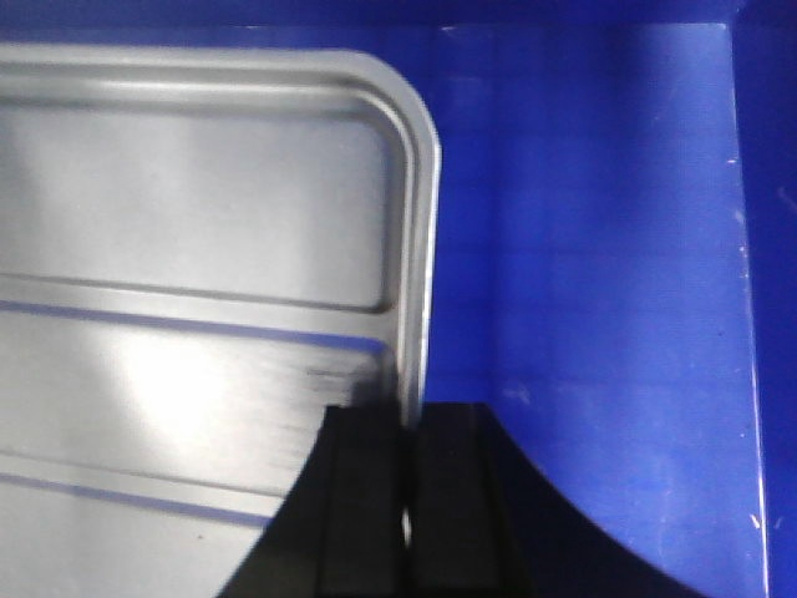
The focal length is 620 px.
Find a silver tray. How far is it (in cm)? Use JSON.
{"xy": [217, 214], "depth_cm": 14.0}
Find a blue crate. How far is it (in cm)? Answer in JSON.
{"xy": [615, 279], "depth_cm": 29.5}
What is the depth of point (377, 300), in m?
0.13
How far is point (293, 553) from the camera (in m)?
0.08
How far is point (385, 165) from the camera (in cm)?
13.1
